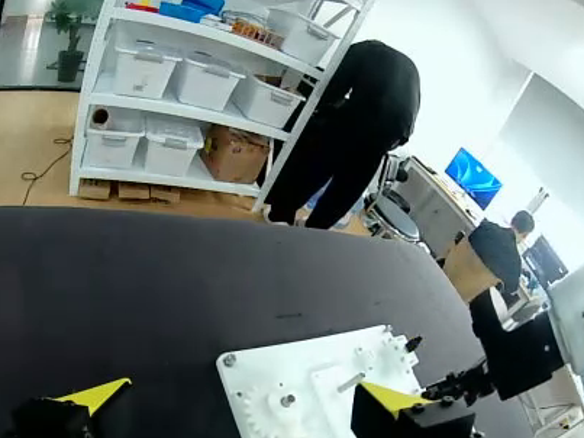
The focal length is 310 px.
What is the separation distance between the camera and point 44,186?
3.685 ft

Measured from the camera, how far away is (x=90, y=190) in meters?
1.242

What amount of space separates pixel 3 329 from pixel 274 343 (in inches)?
11.56

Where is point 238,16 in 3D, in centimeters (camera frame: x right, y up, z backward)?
(-19.7, 95.8, -118.6)

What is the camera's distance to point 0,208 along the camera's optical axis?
0.826ft

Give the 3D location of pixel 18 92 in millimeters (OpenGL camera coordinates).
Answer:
(-2154, 1226, -1615)

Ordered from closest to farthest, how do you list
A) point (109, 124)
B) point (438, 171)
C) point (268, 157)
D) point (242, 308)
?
point (242, 308)
point (109, 124)
point (268, 157)
point (438, 171)

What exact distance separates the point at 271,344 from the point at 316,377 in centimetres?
6.5

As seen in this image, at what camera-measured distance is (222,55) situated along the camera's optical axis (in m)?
1.503

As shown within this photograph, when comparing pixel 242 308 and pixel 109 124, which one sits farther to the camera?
pixel 109 124

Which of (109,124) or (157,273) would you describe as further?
(109,124)

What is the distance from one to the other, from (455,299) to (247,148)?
1250mm

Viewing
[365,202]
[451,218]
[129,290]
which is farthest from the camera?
[451,218]

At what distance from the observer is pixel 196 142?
1.409m

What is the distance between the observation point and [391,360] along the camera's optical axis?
403 millimetres

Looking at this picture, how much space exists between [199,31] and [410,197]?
2.606 meters

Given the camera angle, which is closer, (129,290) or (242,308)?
(129,290)

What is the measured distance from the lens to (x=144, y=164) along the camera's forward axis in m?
1.379

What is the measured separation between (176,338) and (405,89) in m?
1.371

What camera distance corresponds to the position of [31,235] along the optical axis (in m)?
0.256

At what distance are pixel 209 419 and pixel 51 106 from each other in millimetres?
2481

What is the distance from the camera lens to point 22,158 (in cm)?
115.7

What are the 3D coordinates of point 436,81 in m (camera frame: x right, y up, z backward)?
(1.478, 1.413, -2.606)
